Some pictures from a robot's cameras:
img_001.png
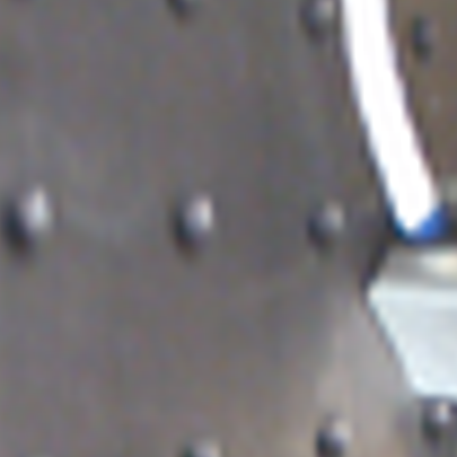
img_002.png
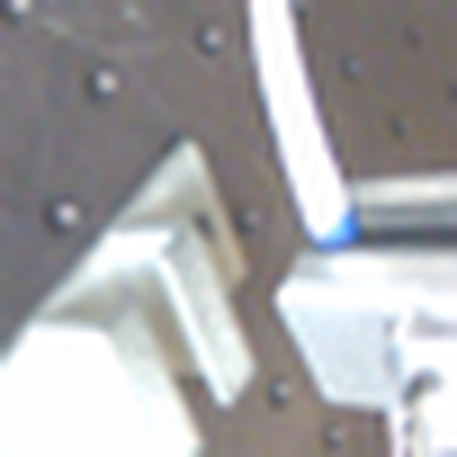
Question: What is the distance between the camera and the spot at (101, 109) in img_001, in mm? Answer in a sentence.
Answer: The spot at (101, 109) in img_001 lies at roughly 117 millimetres from the camera.

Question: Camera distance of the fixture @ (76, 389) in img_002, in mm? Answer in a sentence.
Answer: The fixture @ (76, 389) in img_002 lies at roughly 187 millimetres from the camera.

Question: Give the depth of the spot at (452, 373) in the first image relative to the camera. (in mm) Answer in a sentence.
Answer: The spot at (452, 373) in the first image has a depth from the camera of 140 millimetres.

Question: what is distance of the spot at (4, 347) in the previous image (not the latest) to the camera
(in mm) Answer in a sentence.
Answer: The scene depth at the spot at (4, 347) in the previous image (not the latest) is 107 millimetres.

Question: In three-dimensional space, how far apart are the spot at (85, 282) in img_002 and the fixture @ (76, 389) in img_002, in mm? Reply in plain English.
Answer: Straight-line distance, the spot at (85, 282) in img_002 to the fixture @ (76, 389) in img_002: 18 millimetres.

